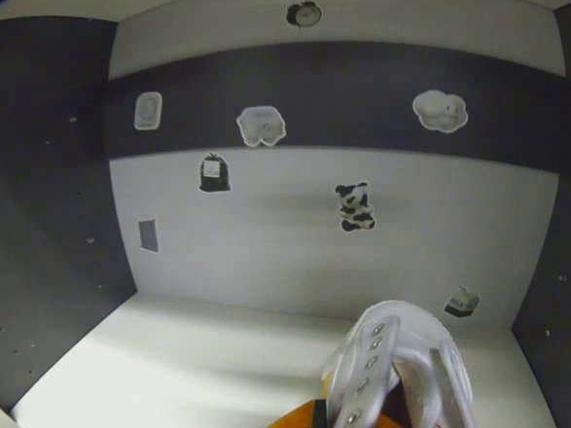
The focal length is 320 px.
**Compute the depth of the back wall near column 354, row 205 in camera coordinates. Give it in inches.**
I'd say 11.4 inches.

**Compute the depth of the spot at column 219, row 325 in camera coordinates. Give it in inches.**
I'd say 12.6 inches.

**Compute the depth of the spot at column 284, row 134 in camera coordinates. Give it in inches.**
I'd say 11.3 inches.

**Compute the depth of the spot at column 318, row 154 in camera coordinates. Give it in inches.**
I'd say 11.2 inches.

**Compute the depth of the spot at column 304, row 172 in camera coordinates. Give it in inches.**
I'd say 11.6 inches.

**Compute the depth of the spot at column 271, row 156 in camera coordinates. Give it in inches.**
I'd say 11.7 inches.

